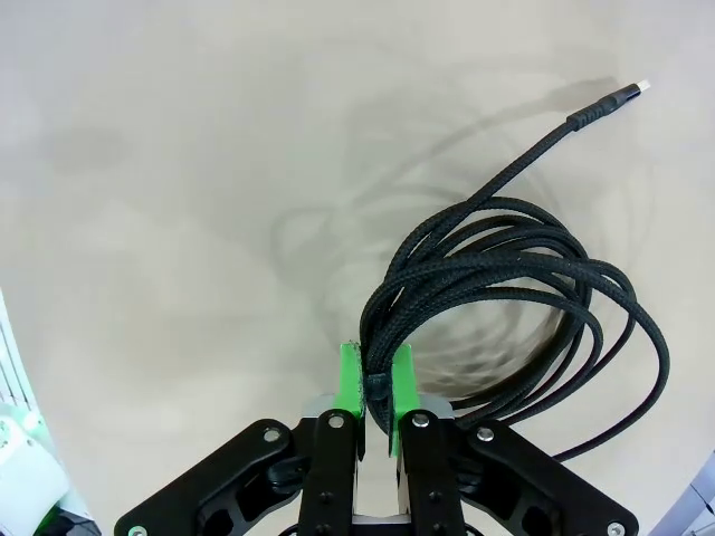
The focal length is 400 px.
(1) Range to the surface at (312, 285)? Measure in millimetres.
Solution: 179
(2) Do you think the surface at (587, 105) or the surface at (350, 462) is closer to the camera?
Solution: surface at (350, 462)
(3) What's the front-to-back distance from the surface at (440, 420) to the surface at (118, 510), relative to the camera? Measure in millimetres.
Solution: 145
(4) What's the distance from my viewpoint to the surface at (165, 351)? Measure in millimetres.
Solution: 191
